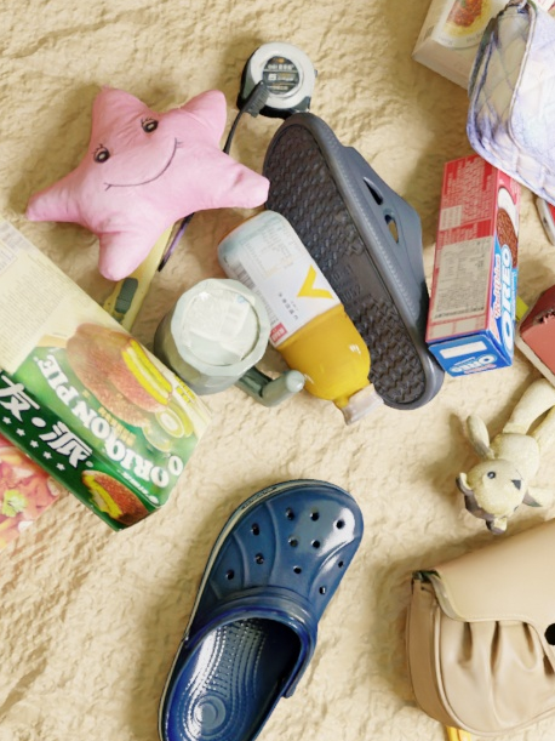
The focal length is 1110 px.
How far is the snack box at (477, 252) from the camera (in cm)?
94.6
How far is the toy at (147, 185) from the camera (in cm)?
92.4
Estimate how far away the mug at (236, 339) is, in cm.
90.4
